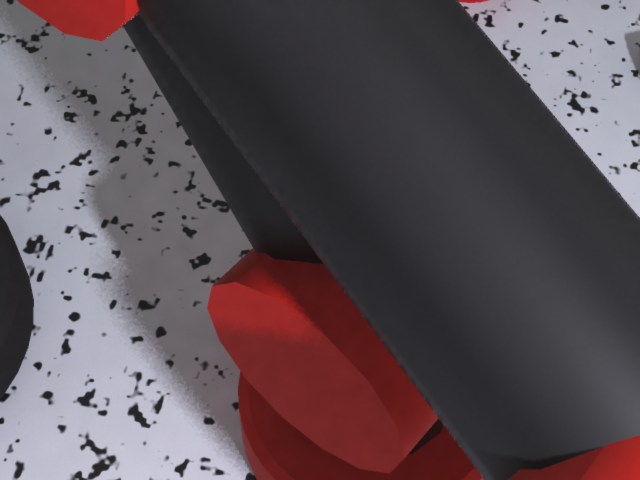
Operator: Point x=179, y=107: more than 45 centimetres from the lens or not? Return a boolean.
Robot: false
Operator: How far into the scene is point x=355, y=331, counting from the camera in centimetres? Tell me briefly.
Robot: In this image, the depth of point x=355, y=331 is roughly 31.0 centimetres.
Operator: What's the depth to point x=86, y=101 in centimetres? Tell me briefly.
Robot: The estimated depth of point x=86, y=101 from the camera is 55.0 centimetres.
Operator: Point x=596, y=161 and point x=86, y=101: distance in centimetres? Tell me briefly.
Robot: The distance from point x=596, y=161 to point x=86, y=101 is 26.2 centimetres.
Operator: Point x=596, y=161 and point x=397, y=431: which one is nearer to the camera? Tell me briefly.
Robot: In the comparison between point x=596, y=161 and point x=397, y=431, the closer to the camera is point x=397, y=431.
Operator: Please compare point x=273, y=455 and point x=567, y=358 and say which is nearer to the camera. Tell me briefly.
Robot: For point x=273, y=455 versus point x=567, y=358, closer to the camera is point x=567, y=358.
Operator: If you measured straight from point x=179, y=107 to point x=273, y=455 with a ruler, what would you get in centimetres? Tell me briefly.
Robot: The direct distance between point x=179, y=107 and point x=273, y=455 works out to 15.8 centimetres.
